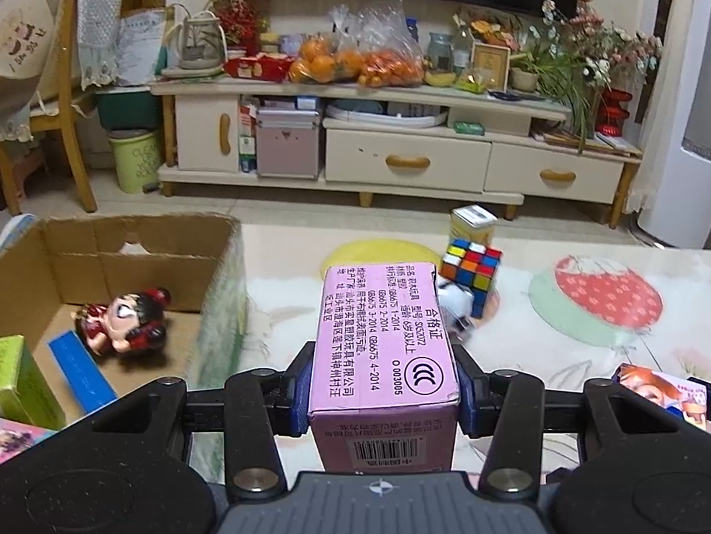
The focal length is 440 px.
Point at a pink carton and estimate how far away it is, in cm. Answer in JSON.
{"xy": [384, 382], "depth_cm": 11.5}
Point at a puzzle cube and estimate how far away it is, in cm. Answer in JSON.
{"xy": [469, 264], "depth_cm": 36.7}
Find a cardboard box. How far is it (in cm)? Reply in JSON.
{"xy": [24, 395], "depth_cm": 18.6}
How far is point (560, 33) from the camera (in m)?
1.32
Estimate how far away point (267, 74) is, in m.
1.22
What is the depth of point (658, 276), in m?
0.49
